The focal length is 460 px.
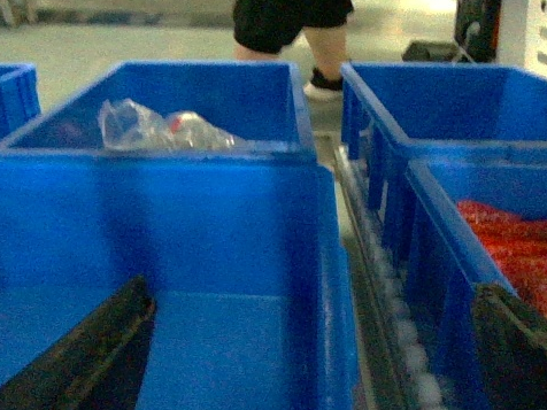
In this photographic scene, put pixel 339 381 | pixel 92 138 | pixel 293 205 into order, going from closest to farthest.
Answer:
pixel 339 381 < pixel 293 205 < pixel 92 138

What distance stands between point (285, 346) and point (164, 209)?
18.1cm

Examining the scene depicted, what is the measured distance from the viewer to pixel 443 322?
15.94 inches

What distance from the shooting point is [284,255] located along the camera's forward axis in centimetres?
48.1

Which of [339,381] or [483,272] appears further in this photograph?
[483,272]

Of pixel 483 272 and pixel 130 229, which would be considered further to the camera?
pixel 130 229

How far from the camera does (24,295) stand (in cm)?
51.6

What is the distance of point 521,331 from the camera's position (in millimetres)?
84

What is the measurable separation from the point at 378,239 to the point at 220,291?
0.25 m

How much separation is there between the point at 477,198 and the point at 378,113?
0.17m

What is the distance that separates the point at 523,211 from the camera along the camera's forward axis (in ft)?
1.66

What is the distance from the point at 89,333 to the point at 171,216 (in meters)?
0.39

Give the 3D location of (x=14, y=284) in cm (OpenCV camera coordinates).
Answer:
(-29.6, 9.1, 52.7)

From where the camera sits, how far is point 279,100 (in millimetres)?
915

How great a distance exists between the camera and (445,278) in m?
0.43

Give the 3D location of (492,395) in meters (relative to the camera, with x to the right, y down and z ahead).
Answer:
(0.045, 0.039, 0.095)

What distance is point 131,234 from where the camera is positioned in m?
0.48

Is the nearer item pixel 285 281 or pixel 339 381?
pixel 339 381

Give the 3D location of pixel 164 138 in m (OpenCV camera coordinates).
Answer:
(-0.161, -0.099, 0.679)

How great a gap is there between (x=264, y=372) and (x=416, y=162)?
260 millimetres

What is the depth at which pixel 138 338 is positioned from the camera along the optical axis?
0.296ft

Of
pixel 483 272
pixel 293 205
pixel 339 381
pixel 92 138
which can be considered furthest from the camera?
pixel 92 138
